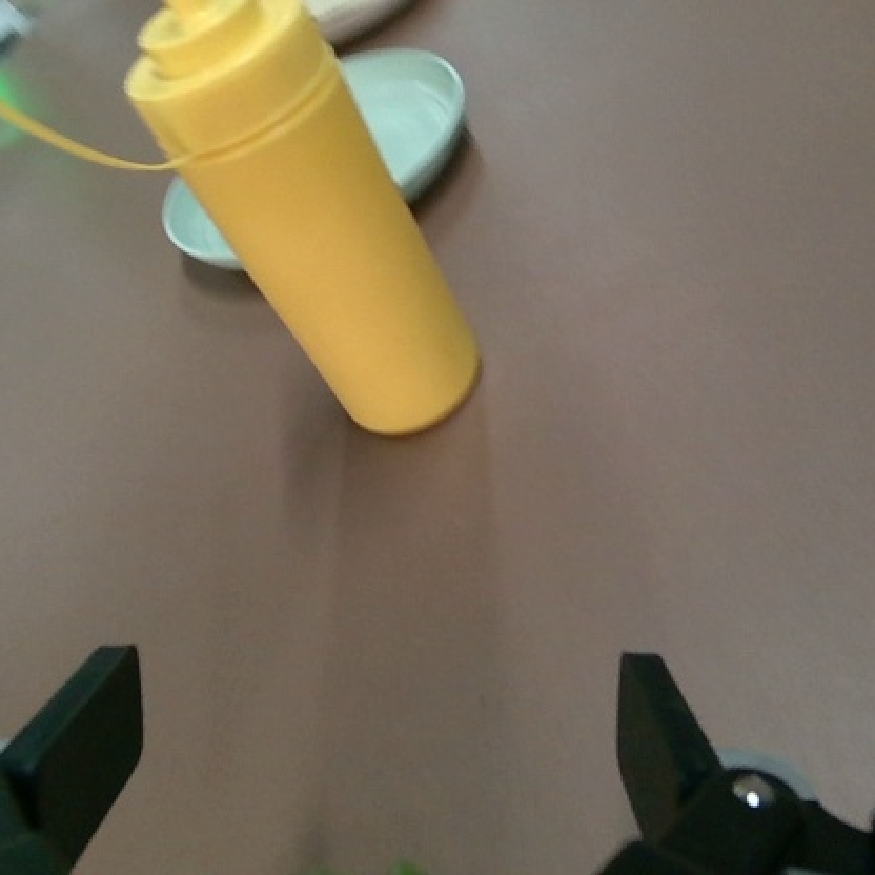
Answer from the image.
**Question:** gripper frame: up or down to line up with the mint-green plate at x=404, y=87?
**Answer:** Up

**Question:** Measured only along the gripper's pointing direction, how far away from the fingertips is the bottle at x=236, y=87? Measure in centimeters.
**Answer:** 7.6 centimeters

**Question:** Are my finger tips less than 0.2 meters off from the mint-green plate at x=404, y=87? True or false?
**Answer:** False

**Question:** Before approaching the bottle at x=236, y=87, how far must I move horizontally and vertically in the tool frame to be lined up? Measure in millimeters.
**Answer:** 45 millimeters to the left and 131 millimeters up

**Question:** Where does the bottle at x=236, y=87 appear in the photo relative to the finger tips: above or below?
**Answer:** Above

